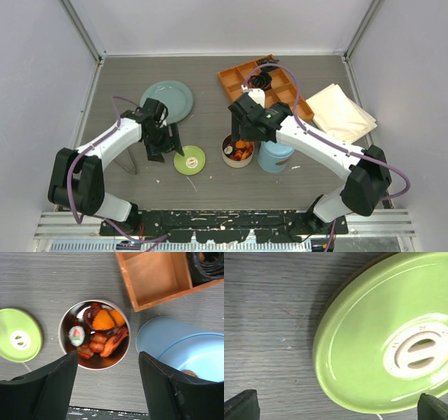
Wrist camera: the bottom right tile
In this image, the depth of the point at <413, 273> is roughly 6 inches.
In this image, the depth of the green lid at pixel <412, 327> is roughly 7 inches.
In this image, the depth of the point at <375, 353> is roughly 7 inches.
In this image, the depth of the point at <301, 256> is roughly 6 inches.
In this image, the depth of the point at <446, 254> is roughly 6 inches.
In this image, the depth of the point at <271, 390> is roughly 8 inches.
